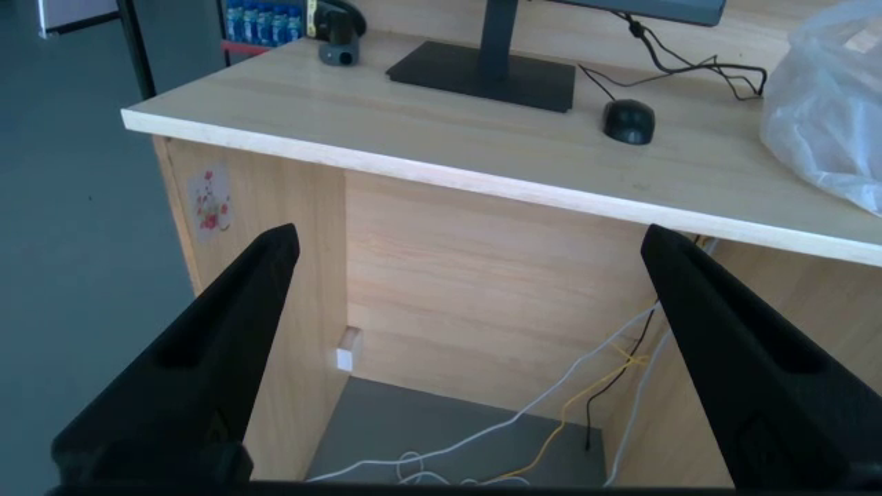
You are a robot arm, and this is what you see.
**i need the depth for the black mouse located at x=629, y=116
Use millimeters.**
Close to 449 millimeters.

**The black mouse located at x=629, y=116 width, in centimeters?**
4.9 centimeters wide.

